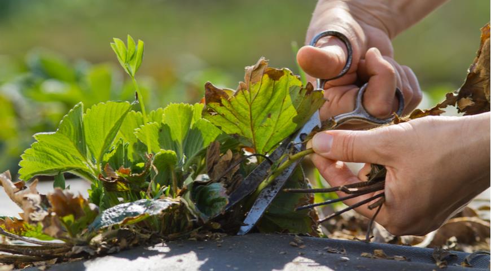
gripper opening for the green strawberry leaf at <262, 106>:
10 centimetres
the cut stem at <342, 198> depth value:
73 centimetres
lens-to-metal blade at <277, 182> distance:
76 centimetres
